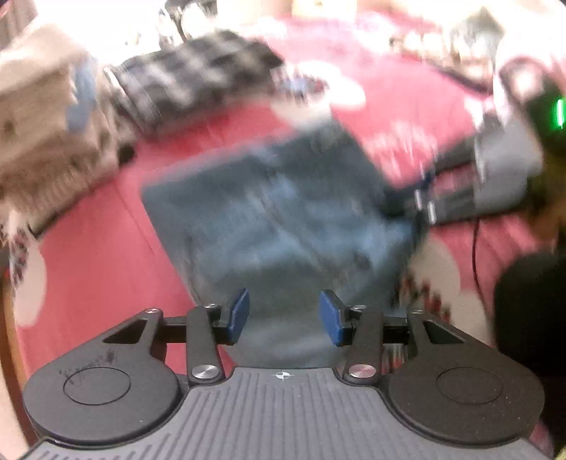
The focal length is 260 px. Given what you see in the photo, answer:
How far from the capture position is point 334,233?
0.212 m

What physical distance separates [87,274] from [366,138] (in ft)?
1.278

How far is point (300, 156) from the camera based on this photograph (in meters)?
0.244

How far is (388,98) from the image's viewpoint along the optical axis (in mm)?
408

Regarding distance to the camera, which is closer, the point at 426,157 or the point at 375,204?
the point at 375,204

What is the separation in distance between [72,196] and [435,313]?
17.69 inches

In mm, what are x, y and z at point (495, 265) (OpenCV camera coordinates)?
(247, 36, 236)

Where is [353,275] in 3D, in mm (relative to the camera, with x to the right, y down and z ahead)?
(52, 30, 193)

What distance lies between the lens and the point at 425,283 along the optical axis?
225 millimetres

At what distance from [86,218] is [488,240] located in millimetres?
504

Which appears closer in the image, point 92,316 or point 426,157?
point 92,316

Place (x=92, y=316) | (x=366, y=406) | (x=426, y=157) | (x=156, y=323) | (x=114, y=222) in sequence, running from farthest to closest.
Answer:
(x=426, y=157)
(x=114, y=222)
(x=92, y=316)
(x=156, y=323)
(x=366, y=406)

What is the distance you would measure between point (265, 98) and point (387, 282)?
1.129 ft

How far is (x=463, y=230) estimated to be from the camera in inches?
10.24

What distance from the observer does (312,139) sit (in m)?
0.251

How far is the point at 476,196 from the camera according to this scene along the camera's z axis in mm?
147

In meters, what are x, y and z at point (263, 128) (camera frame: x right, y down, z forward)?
(-0.028, -0.147, 0.348)

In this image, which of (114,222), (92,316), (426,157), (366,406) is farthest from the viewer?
(426,157)

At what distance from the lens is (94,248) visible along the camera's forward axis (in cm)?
24.8

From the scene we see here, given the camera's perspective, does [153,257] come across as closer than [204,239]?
No

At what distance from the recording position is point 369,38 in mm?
635

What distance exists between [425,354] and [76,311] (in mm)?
303

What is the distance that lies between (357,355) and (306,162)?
0.201 m
